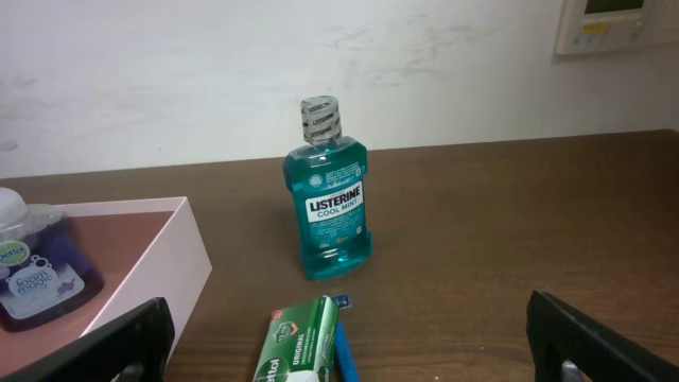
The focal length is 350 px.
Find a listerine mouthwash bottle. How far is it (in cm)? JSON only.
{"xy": [326, 165], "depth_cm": 28.9}
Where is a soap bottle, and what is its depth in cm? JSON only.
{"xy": [50, 279], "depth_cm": 31.2}
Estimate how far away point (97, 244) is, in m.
0.354
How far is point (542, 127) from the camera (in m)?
0.602
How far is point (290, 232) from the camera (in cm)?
42.6
